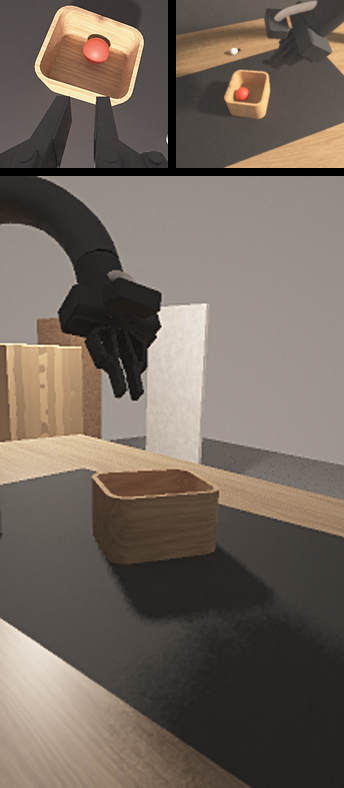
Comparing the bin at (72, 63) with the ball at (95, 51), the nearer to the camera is the ball.
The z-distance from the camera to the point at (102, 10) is 29.8 cm.
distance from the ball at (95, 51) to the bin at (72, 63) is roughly 5.4 cm
